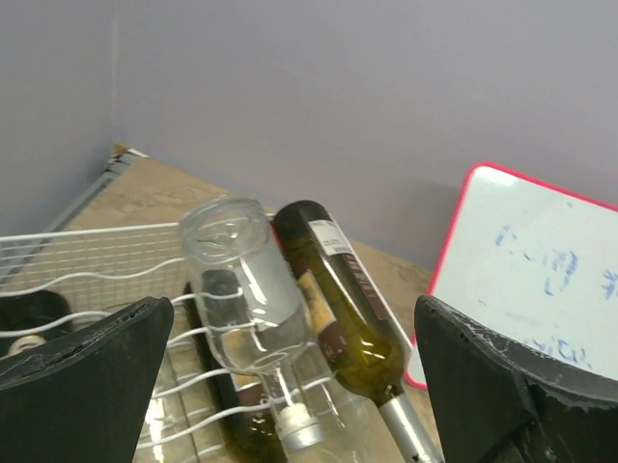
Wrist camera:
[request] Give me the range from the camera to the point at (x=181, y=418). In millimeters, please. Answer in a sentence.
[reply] In camera coordinates, the point at (x=181, y=418) has a depth of 420 mm.
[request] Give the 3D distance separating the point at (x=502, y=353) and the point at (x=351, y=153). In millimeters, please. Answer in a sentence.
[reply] A straight line from the point at (x=502, y=353) to the point at (x=351, y=153) would be 562 mm long.
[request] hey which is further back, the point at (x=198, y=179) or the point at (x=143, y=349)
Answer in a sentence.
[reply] From the camera's viewpoint, the farther of the point at (x=198, y=179) and the point at (x=143, y=349) is the point at (x=198, y=179).
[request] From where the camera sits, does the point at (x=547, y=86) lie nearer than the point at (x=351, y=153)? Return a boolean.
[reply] True
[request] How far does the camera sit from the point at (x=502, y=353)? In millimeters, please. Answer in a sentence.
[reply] The image puts the point at (x=502, y=353) at a depth of 90 mm.
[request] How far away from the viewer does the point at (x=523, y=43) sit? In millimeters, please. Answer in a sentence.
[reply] Seen from the camera, the point at (x=523, y=43) lies at a depth of 495 mm.
